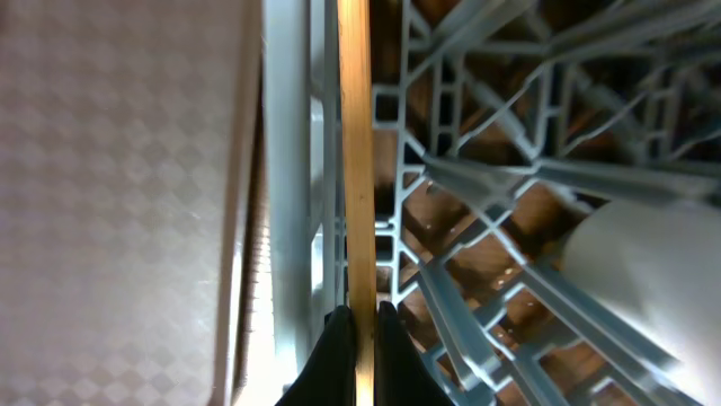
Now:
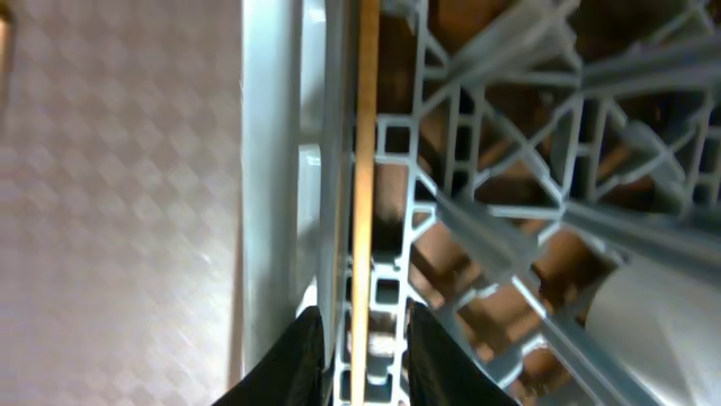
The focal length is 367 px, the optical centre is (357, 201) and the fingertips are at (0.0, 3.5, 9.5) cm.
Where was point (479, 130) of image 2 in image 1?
[460, 96]
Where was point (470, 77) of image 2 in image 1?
[450, 45]
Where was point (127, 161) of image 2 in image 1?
[117, 124]
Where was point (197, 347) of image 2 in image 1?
[187, 304]
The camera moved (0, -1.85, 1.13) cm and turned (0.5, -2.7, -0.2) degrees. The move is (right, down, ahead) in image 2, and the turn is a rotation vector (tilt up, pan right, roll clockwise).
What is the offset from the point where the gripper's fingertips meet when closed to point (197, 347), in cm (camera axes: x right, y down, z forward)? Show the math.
Match in image 1: (187, 304)
Lens distortion: small
Without the rotation = (187, 304) rotated by (-0.5, 2.7, 0.2) degrees = (207, 305)
Shift in y = 305 - 347 = -42 px
Pixels from centre = 305 - 201 = 104 px
Depth = (focal length · move down - pixels from centre · move ahead) / shift = (367 · (-1.85) - 104 · 1.13) / (-42) = (-678.95 - 117.52) / (-42) = -796.47 / (-42) = 19.0 cm
Right of the camera = (x - centre x) · depth / focal length = (197 - 357) · 19.0 / 367 = -8.3 cm
Down from the camera = (y - centre y) · depth / focal length = (347 - 201) · 19.0 / 367 = 7.6 cm
Offset = (right, down, depth) - fingertips = (-8.3, 7.6, 19.0) - (0.0, 3.5, 9.5) = (-8.3, 4.1, 9.5) cm
Between the fingers? no
